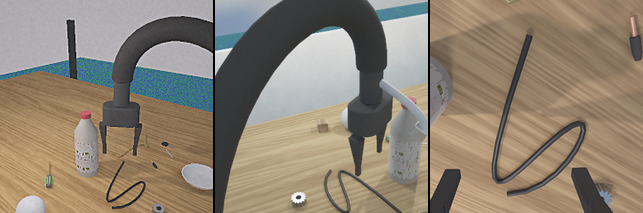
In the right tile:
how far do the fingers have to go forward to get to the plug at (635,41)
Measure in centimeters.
Approx. 7.8 cm.
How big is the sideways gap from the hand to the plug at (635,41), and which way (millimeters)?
Roughly 107 mm right for the plug at (635,41).
